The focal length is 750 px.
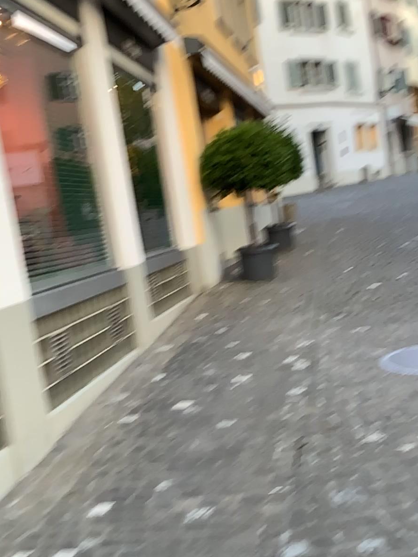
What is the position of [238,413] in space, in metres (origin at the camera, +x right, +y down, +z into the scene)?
(0.19, 0.84, 4.62)

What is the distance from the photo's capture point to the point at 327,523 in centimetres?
306

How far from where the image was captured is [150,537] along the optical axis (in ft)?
10.4

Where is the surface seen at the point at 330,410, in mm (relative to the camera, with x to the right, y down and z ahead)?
(725, 782, 4432)

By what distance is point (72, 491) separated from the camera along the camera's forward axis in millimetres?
3771

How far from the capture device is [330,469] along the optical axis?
141 inches

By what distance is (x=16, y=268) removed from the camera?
14.1 ft

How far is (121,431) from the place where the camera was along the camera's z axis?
4584mm

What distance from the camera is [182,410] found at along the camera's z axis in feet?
15.8

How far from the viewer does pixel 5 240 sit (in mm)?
4216

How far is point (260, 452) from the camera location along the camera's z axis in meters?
3.95
